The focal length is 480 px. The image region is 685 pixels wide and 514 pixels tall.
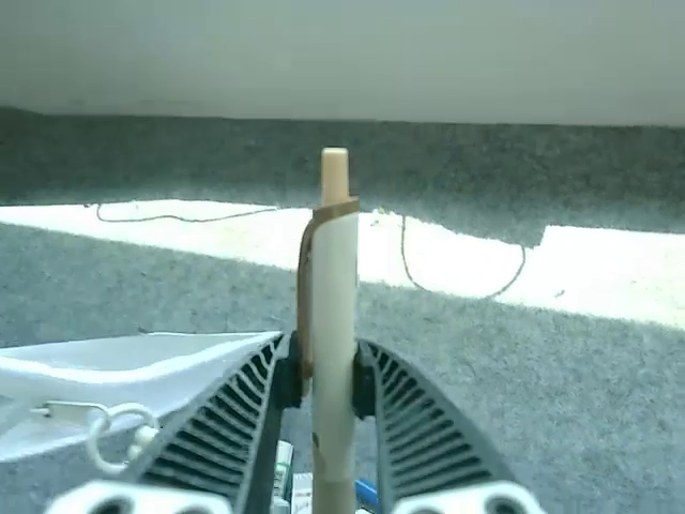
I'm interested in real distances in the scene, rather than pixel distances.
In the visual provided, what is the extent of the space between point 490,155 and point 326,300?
358mm

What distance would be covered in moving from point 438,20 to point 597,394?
29.8 centimetres

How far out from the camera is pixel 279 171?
465 mm

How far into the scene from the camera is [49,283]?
433 mm

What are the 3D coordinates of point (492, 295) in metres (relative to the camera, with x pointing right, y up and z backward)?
(0.101, -0.028, -0.353)

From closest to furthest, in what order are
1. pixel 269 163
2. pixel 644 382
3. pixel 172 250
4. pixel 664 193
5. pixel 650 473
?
pixel 650 473 < pixel 644 382 < pixel 664 193 < pixel 172 250 < pixel 269 163

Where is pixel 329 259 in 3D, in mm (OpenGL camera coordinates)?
(-6, -1, -109)

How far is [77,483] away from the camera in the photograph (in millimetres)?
322

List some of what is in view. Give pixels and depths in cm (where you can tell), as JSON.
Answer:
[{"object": "beige pen", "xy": [333, 278], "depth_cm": 11.0}, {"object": "pouch", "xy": [130, 369]}]

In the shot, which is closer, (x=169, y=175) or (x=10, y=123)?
(x=169, y=175)

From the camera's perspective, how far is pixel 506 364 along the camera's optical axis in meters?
0.321

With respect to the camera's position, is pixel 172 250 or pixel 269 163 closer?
pixel 172 250

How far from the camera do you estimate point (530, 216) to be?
0.386 metres

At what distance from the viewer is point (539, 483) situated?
278 mm

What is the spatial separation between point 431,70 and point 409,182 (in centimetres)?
9.9

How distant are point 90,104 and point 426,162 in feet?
1.315

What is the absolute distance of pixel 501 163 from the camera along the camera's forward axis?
16.67 inches

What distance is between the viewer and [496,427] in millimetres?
299
